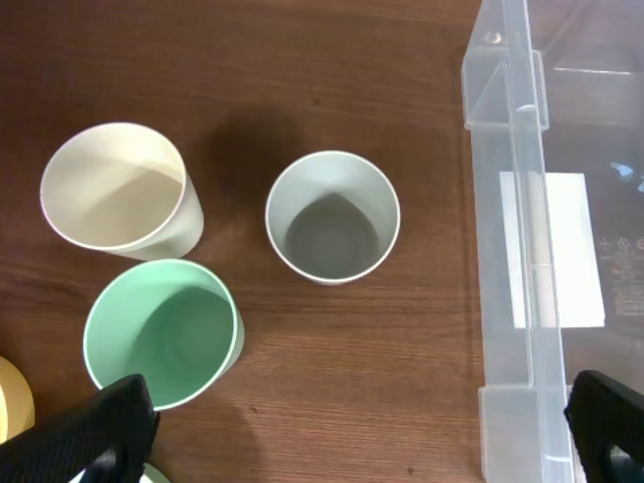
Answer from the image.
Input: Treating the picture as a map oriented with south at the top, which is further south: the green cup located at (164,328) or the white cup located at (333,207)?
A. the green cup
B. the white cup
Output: B
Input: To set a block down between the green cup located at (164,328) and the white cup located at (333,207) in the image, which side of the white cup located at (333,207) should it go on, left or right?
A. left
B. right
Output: A
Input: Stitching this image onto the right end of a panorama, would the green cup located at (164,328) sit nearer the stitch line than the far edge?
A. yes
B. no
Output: A
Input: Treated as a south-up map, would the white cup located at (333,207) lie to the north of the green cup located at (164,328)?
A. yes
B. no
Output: B
